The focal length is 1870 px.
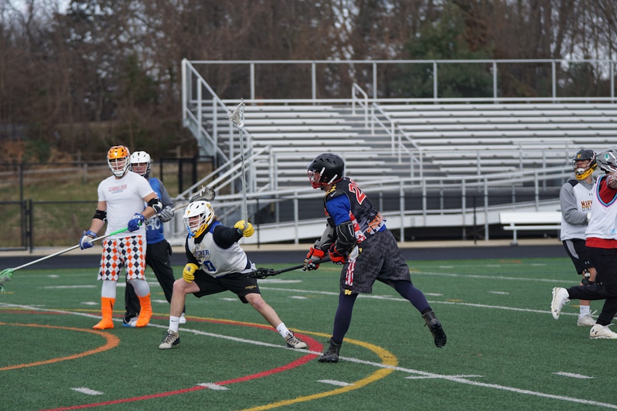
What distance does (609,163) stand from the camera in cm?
1678

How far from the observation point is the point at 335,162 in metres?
15.1

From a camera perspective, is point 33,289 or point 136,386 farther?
point 33,289

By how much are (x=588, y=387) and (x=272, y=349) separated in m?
4.29

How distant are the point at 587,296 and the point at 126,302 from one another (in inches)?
214

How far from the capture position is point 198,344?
17.5m

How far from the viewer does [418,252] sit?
4244 cm

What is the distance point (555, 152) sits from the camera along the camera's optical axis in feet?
177

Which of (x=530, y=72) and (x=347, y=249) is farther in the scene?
(x=530, y=72)

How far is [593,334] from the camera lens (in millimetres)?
17391

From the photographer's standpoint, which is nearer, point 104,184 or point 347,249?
point 347,249

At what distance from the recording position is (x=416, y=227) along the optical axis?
51.6 metres

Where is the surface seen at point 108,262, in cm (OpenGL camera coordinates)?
(-209, -59, -1955)

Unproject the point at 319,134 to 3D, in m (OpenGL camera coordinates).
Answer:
(0.35, 2.20, -57.47)

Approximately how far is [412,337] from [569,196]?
253 cm

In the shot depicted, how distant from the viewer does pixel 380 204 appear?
50312 mm

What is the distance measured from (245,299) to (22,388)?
3.85m

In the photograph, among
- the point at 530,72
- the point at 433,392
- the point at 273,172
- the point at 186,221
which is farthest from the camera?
the point at 530,72

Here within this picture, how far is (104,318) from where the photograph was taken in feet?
64.6

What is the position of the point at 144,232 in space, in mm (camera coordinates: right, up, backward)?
(-1734, -287, -19812)

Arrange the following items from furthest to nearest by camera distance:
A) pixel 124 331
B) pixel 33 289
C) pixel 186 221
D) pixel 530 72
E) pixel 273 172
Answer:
pixel 530 72, pixel 273 172, pixel 33 289, pixel 124 331, pixel 186 221

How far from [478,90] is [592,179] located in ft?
158

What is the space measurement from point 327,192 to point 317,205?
115 feet
